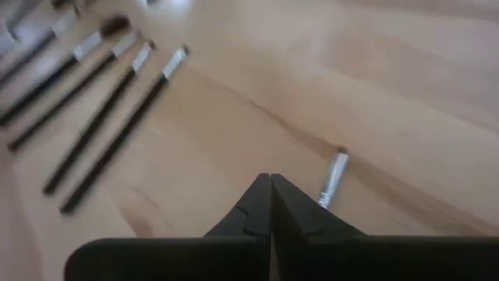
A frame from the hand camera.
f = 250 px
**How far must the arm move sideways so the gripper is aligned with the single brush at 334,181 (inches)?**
1.0 right

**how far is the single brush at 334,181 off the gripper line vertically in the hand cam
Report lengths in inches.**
0.1 up

